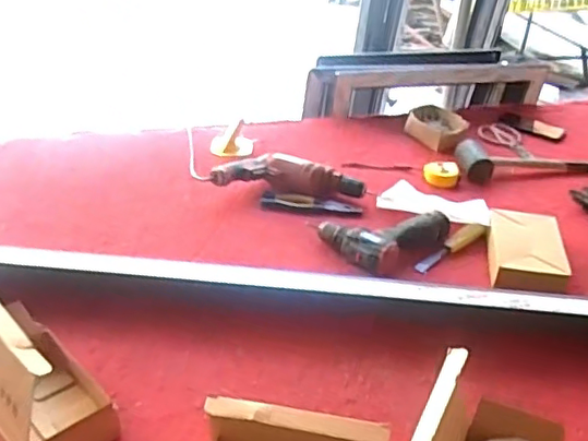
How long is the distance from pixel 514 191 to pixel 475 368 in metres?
0.559

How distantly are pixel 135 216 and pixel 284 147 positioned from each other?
40.9cm

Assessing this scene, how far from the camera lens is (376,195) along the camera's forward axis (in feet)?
4.188

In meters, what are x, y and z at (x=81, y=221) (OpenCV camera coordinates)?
(-0.381, 0.001, 1.160)

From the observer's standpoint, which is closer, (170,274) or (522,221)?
(170,274)

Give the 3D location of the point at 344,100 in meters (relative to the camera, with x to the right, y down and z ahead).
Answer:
(0.124, -0.295, 1.599)

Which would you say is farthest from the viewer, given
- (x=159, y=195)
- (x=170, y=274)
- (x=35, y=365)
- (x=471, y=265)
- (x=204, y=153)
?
(x=204, y=153)

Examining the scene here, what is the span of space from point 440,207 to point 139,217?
0.549m

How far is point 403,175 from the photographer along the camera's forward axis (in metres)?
1.362

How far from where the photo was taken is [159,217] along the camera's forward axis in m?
1.177

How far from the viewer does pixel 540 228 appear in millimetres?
1126

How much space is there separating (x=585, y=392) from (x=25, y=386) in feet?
2.243

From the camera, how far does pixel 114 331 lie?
0.908m

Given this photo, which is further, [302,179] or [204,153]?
[204,153]

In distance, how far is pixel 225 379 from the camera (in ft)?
2.846

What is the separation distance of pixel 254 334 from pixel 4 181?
0.649 meters

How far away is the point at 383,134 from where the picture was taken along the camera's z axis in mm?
1514

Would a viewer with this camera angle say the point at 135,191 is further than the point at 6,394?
Yes

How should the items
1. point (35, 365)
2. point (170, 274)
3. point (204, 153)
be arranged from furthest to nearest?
1. point (204, 153)
2. point (170, 274)
3. point (35, 365)

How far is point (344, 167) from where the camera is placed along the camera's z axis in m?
1.377

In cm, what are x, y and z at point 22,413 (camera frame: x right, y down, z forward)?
(-28.9, 20.5, 68.4)

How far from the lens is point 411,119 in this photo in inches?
59.57

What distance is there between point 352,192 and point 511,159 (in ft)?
1.405
